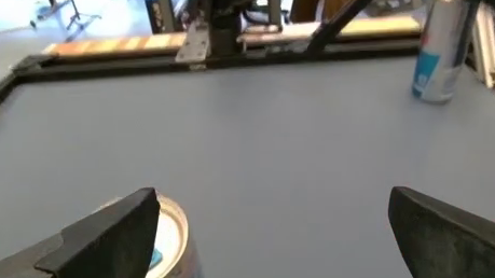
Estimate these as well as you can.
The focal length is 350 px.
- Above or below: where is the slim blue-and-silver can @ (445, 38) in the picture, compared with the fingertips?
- Above
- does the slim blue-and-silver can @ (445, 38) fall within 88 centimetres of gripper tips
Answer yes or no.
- Yes
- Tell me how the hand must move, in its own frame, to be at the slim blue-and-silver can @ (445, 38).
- Right: 22.9 centimetres, up: 3.4 centimetres, forward: 32.9 centimetres
